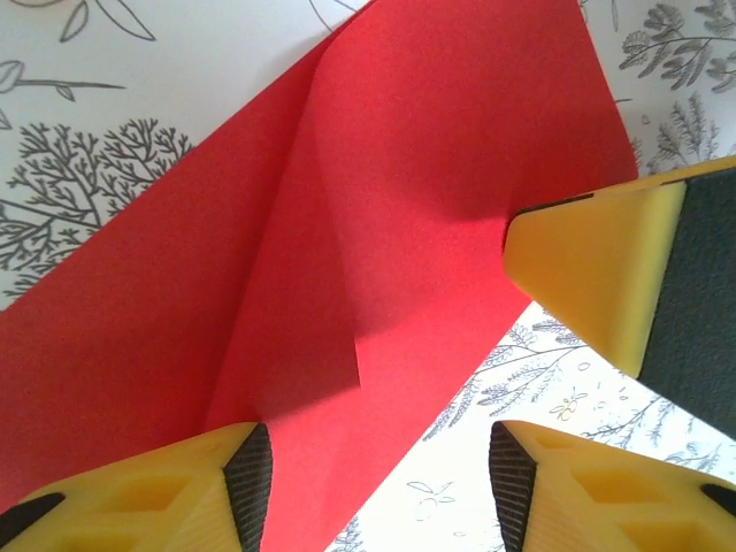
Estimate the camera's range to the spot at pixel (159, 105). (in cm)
~8 cm
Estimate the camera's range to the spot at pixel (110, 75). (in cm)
~8 cm
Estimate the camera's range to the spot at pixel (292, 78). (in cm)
~9 cm
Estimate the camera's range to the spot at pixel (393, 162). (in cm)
~11 cm
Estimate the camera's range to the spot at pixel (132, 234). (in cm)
~8 cm
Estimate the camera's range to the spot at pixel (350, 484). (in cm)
~12 cm
